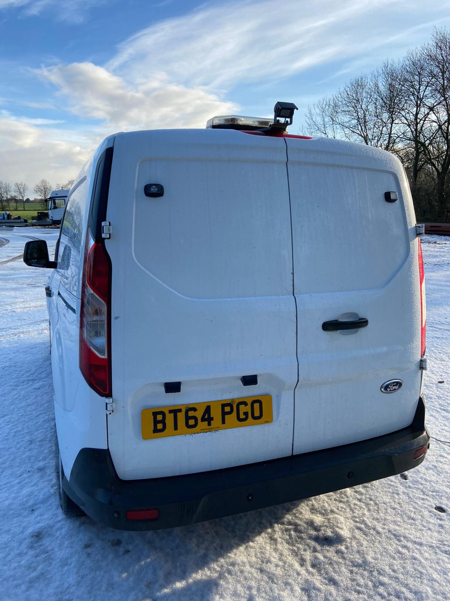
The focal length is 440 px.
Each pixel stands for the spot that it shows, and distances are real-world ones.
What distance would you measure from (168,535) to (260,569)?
57 cm

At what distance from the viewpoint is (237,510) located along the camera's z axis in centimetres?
207

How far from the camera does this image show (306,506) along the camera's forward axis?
2.81 meters

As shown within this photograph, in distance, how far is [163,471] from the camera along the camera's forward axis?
204 cm

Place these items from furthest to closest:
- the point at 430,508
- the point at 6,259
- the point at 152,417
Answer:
the point at 6,259, the point at 430,508, the point at 152,417

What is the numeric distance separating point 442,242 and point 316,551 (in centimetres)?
2180

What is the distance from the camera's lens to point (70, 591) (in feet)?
6.87

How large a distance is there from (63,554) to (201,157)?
215cm

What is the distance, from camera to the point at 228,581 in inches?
85.7

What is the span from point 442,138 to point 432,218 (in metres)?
5.97

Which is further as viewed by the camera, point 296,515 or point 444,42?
point 444,42

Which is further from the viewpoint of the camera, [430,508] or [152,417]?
[430,508]

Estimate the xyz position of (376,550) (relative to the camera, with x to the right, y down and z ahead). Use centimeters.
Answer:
(82, 135, 239)

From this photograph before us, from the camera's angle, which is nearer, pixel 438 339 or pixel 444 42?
pixel 438 339

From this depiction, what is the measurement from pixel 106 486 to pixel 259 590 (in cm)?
90

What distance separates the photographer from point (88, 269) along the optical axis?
1945mm

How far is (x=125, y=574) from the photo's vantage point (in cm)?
221

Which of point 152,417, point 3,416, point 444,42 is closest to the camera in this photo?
point 152,417

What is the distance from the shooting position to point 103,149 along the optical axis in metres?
2.03

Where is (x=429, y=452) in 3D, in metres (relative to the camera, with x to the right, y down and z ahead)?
(1.55, 1.15, 3.36)

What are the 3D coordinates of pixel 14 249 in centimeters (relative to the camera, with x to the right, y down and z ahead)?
(-967, -235, 2034)

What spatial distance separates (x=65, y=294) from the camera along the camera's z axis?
8.15 ft

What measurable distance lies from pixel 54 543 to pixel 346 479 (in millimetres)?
1606
